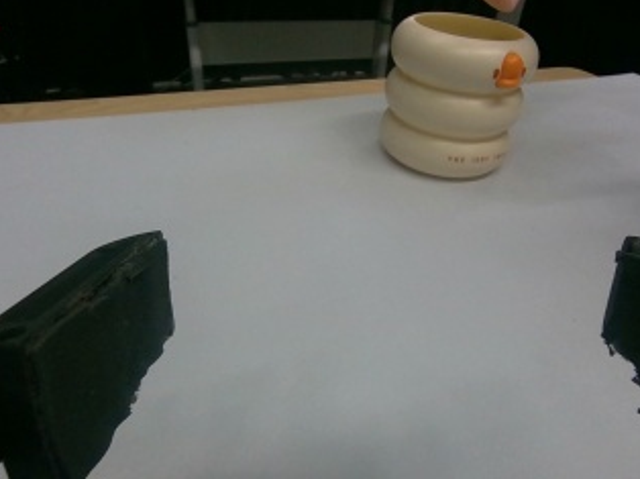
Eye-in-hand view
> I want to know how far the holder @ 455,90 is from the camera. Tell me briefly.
Relative to the camera, the holder @ 455,90 sits at a depth of 29.1 cm.
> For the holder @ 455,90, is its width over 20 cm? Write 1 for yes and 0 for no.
0
